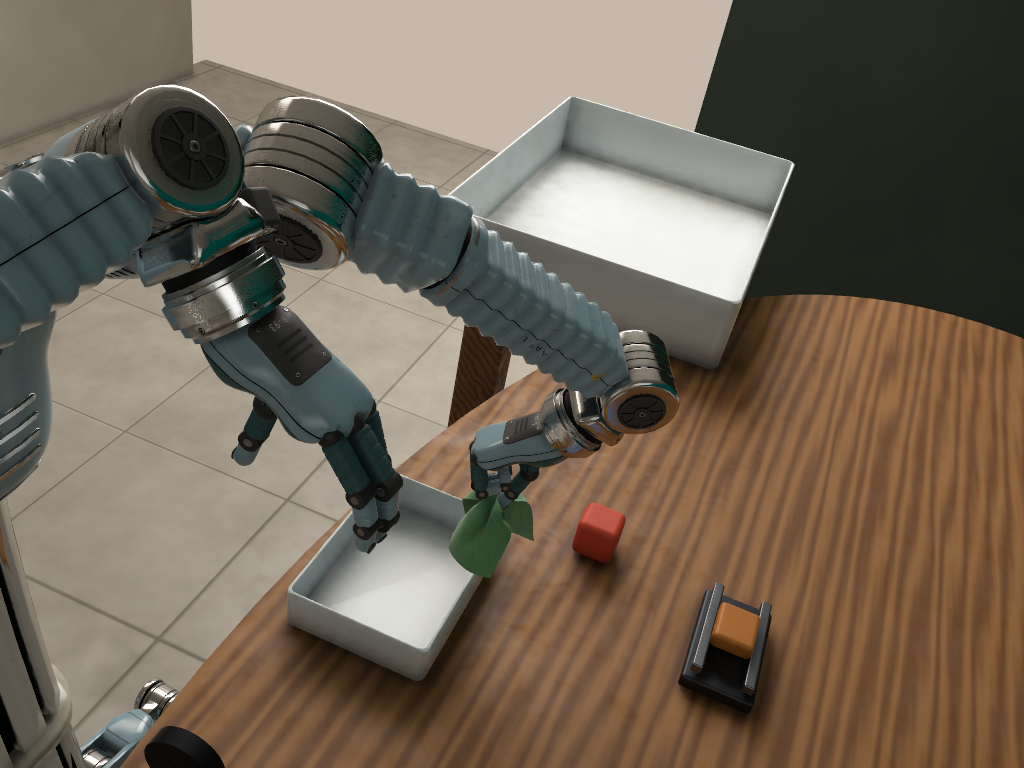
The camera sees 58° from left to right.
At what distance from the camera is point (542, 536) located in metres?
1.140

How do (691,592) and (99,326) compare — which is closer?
(691,592)

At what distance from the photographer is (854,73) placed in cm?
250.8

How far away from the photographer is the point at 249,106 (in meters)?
3.990

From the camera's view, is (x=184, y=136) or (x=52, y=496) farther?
(x=52, y=496)

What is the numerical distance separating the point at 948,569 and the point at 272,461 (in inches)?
60.63

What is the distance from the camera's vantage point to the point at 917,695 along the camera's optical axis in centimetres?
103.8

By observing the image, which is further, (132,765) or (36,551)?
(36,551)

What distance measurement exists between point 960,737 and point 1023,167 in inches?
77.17

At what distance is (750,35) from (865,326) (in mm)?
1186

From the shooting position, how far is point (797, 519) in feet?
4.094

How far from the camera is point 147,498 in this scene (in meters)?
2.078

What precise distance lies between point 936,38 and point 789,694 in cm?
201.4

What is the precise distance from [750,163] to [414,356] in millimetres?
1118

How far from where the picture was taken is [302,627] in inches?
37.93

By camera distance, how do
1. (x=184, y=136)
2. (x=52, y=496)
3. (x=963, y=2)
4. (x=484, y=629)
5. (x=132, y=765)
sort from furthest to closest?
(x=963, y=2) > (x=52, y=496) > (x=484, y=629) > (x=132, y=765) > (x=184, y=136)

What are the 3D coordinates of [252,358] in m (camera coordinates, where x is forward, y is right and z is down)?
(0.484, -0.135, -0.013)

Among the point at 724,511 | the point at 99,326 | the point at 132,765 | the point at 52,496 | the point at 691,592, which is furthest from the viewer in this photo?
the point at 99,326

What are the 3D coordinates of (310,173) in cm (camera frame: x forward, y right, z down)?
(60.8, -13.2, -13.7)

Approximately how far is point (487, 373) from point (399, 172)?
6.569 ft

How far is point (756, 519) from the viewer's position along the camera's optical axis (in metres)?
1.234

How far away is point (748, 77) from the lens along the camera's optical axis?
8.567 feet

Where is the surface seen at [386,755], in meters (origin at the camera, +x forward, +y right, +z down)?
(0.871, -0.117, 0.348)
